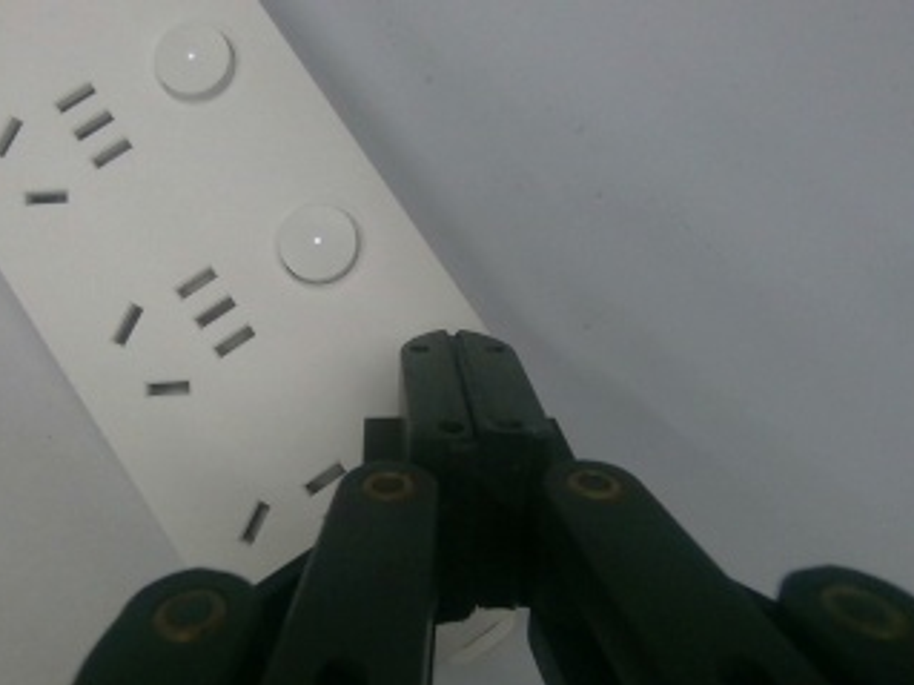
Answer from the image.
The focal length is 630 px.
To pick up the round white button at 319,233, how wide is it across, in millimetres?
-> 14 millimetres
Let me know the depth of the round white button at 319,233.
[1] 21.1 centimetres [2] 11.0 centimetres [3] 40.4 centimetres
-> 2
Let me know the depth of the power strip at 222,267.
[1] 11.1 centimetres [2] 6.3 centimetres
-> 1
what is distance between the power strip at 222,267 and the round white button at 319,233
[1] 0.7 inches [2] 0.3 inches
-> 1
